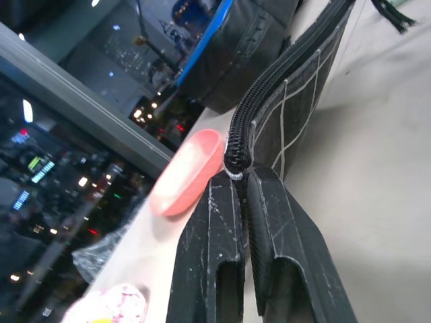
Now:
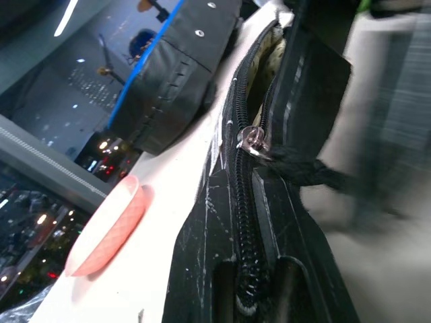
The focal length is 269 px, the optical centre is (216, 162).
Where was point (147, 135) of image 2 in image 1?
[217, 92]
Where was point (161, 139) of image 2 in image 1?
[230, 96]
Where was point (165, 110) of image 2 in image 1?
[242, 65]
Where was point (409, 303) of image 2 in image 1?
out of view
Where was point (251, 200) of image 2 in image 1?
on the gripper
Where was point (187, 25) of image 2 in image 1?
out of view
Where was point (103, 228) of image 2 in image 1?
[178, 178]
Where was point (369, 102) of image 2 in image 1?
out of view
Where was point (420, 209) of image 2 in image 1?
out of view
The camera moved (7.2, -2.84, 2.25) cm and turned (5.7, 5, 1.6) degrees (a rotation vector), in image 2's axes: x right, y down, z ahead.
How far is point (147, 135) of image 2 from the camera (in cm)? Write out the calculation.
Match in image 1: (217, 92)
Lens distortion: small
Corrected for the turn = (217, 92) rotated by (-5.7, -5, -1.6) degrees = (192, 120)
Parallax in x = 192 - 147 = 45 px
Pixels from centre = 192 - 216 = -24 px
Depth = (focal length · move right - pixels from centre · move ahead) / parallax = (269 · 7.2 - (-24) · 2.25) / 45 = (1936.8 - (-54)) / 45 = 1990.8 / 45 = 44.2 cm
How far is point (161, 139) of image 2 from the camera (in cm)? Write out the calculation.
Match in image 1: (230, 96)
Lens distortion: small
Corrected for the turn = (230, 96) rotated by (-5.7, -5, -1.6) degrees = (205, 124)
Parallax in x = 205 - 161 = 44 px
Pixels from centre = 205 - 216 = -11 px
Depth = (focal length · move right - pixels from centre · move ahead) / parallax = (269 · 7.2 - (-11) · 2.25) / 44 = (1936.8 - (-24.75)) / 44 = 1961.55 / 44 = 44.6 cm
